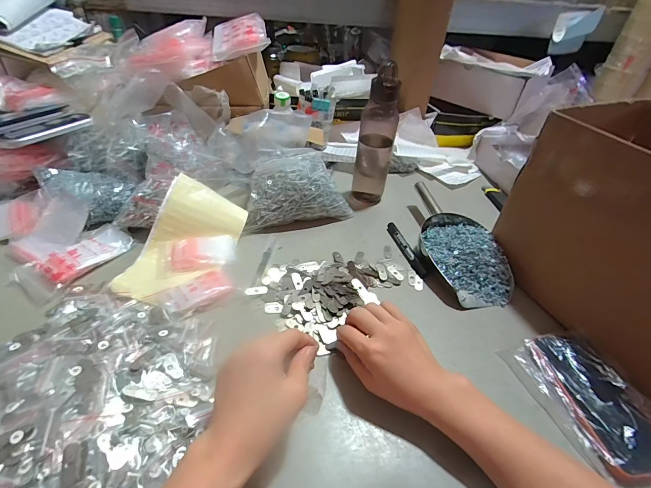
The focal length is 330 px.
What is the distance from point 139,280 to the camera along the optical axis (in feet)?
1.543

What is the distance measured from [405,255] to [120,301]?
42.3cm

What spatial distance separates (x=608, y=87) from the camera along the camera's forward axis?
0.974 meters

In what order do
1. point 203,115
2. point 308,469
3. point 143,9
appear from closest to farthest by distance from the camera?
point 308,469
point 203,115
point 143,9

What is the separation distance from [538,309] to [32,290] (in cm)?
70.5

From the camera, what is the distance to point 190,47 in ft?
2.289

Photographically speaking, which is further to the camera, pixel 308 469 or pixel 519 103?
pixel 519 103

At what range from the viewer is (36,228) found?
50.2cm

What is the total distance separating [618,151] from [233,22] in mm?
735

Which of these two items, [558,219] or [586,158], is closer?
[586,158]

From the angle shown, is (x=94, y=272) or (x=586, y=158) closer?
(x=586, y=158)

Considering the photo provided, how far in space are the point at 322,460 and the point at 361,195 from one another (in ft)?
1.572

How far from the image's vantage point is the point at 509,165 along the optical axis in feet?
2.425

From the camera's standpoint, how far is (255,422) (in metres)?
0.272

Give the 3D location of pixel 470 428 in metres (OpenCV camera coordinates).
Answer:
(0.135, 0.172, 0.311)

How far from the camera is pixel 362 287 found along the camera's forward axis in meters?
0.491

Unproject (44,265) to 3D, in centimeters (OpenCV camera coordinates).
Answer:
(-39.0, 3.0, 46.2)

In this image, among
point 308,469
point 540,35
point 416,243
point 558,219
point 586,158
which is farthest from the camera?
point 540,35

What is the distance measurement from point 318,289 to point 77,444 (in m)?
0.297

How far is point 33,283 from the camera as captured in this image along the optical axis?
1.465ft

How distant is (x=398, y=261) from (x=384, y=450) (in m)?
0.288

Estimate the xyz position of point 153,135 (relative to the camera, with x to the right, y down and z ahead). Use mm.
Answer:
(-304, -191, 588)

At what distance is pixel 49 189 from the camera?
51.8 centimetres
